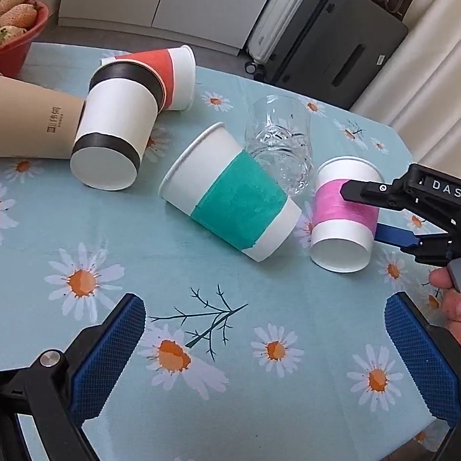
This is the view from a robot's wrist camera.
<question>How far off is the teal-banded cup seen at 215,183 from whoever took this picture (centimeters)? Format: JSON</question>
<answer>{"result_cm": 19.8}</answer>
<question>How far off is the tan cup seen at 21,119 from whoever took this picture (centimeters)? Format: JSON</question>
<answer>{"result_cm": 15.6}</answer>
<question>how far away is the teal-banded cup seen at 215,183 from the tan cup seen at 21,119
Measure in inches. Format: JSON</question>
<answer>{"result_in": 6.2}</answer>
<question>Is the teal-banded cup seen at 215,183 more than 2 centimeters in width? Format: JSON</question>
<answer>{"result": true}</answer>
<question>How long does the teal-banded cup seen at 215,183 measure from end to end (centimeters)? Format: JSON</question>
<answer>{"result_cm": 9.2}</answer>
